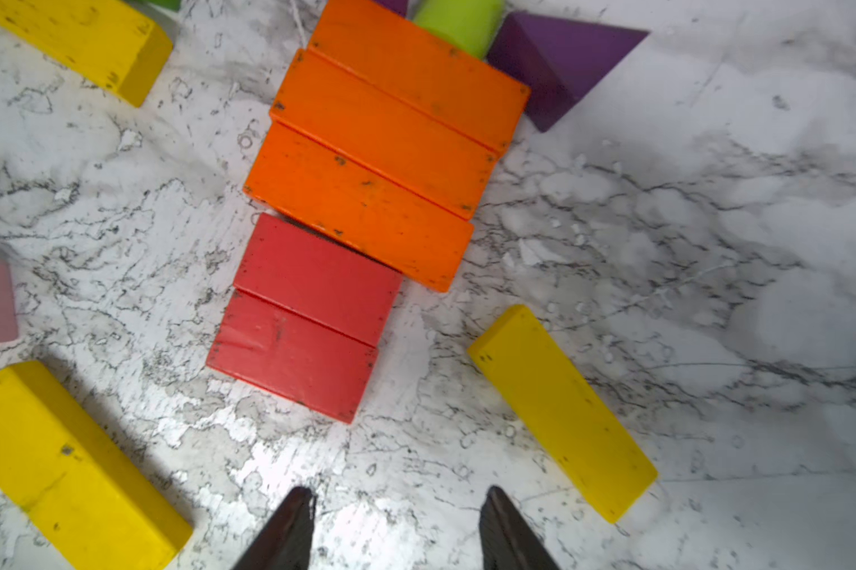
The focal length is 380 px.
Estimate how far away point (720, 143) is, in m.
0.180
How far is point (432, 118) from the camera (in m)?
0.154
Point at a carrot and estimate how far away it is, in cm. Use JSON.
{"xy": [369, 193], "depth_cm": 15.1}
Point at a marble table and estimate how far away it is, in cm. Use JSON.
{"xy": [690, 206], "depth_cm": 17.8}
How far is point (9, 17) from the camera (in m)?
0.139
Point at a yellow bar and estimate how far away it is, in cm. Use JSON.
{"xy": [560, 412], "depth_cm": 15.6}
